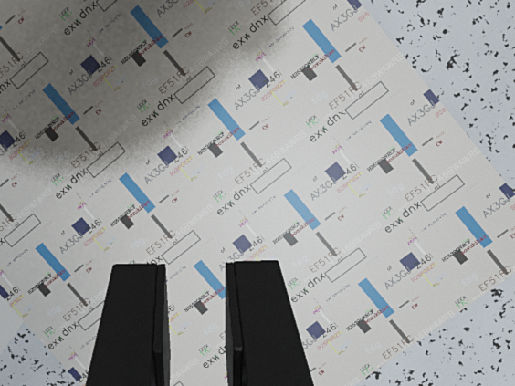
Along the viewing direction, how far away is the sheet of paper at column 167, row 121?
0.273 meters

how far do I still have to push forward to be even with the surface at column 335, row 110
0.157 meters

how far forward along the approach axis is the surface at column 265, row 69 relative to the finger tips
0.165 meters

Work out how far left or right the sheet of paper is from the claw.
0.009 meters to the left

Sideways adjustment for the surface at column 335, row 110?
0.063 meters to the right

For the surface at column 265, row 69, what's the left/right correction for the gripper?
0.033 meters to the right

